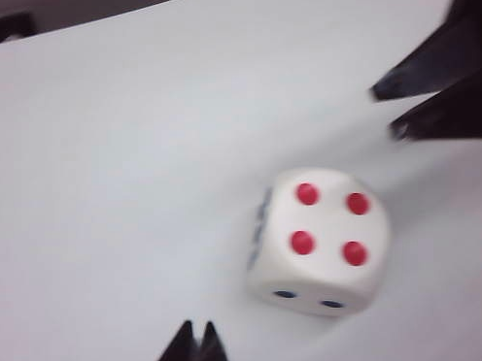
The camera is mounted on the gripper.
Question: Does the dice located at x=323, y=234 appear on the right-hand side relative to the gripper?
Answer: yes

Question: depth from camera for the dice located at x=323, y=234
Answer: About 27 centimetres from the camera.

